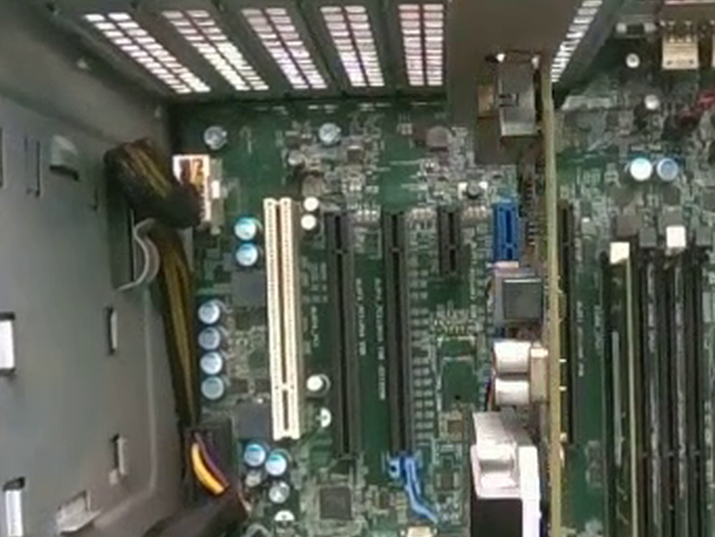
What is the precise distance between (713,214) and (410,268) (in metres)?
0.115

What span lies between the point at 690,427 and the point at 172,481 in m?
0.190

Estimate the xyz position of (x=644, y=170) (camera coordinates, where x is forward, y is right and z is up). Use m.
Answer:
(0.291, 0.104, 0.036)

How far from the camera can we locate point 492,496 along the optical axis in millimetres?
129

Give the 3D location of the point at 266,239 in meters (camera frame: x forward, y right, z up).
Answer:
(0.299, -0.031, 0.010)

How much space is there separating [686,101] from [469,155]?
8.4 cm

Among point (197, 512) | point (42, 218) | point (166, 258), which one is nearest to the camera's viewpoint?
point (42, 218)

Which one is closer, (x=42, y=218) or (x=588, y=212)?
(x=42, y=218)

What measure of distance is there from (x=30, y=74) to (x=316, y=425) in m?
0.154

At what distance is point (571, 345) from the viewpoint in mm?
298

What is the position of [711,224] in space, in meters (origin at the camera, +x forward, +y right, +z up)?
(0.296, 0.132, 0.017)

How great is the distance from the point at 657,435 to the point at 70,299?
0.205 meters

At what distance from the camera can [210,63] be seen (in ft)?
0.881

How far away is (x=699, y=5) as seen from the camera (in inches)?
10.57

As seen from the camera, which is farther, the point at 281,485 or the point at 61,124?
the point at 281,485

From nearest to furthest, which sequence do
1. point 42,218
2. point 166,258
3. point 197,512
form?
point 42,218
point 197,512
point 166,258

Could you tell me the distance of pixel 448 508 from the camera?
0.302 meters

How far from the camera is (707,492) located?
0.291m

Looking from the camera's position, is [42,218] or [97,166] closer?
[42,218]

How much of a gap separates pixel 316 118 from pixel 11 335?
0.493ft

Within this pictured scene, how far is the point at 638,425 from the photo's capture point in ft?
0.955

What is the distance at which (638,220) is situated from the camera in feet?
0.965

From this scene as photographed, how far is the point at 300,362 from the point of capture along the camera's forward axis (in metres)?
0.302
